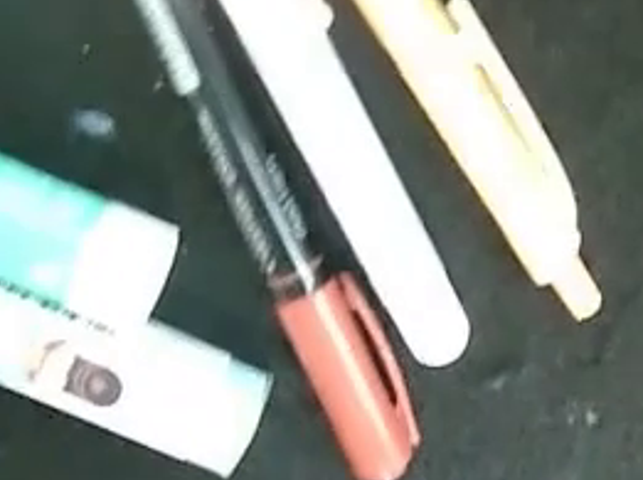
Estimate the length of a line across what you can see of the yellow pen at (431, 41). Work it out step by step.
True size ≈ 1.7 cm
Endpoints: (395, 66), (477, 12)
Size in the image = √((477 − 395)² + (66 − 12)²) = 98 px
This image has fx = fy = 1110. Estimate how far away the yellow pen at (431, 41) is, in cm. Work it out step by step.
Distance from the camera = focal length × true size ÷ size in the image = 1110 × 1.7 ÷ 98 = 19.3 cm
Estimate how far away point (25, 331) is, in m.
0.200
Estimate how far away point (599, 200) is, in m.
0.210
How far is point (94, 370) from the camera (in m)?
0.203
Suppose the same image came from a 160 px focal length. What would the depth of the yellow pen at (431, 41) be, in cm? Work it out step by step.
Distance from the camera = focal length × true size ÷ size in the image = 160 × 1.7 ÷ 98 = 2.8 cm
